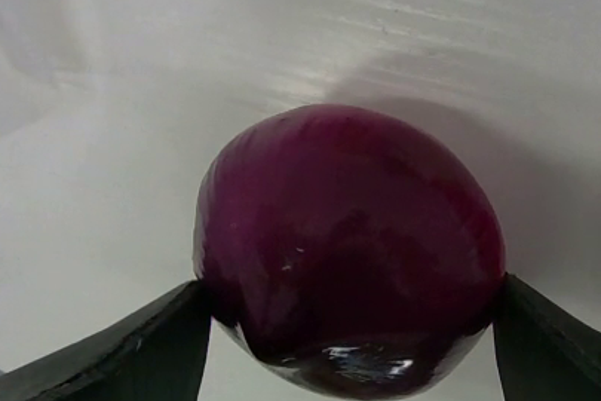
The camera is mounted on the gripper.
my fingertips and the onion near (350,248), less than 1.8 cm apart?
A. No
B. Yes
A
